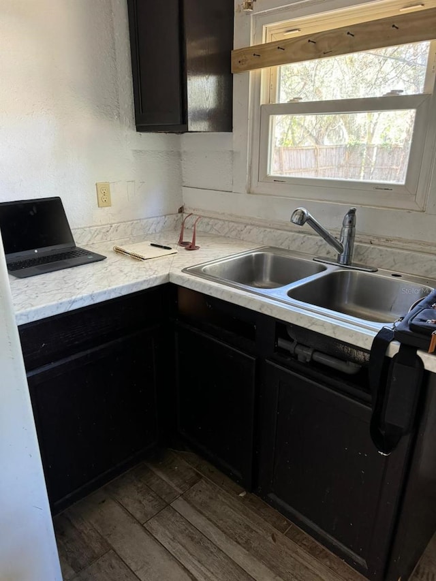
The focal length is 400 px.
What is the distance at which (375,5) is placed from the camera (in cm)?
146

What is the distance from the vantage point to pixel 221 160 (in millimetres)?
2074

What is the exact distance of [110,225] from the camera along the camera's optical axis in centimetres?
203

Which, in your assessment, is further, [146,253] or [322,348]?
[146,253]

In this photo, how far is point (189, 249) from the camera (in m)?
1.87

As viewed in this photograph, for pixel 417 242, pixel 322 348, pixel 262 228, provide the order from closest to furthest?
pixel 322 348, pixel 417 242, pixel 262 228

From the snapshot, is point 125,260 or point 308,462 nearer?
point 308,462

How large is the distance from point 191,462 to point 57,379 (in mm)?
806

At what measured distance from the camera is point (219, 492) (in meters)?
1.69

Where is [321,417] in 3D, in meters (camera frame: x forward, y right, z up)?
(1.27, 0.33, -0.40)

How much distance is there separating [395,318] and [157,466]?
1.21 m

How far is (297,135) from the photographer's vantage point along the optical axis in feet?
5.96

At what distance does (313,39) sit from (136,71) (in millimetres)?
823

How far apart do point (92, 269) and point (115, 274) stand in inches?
4.8

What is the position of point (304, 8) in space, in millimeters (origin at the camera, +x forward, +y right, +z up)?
(1620, 351, 1138)

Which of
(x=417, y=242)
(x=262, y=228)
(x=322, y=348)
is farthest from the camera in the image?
(x=262, y=228)

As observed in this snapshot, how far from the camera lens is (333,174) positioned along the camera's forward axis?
1.74m

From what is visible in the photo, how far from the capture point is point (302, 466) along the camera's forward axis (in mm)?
1379

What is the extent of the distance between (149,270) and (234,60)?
1.07 m

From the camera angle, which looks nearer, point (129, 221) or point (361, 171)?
point (361, 171)

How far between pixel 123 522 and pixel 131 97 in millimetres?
1886

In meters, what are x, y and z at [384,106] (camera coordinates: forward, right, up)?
(1.52, 0.63, 0.70)

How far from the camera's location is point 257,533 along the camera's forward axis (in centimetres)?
151
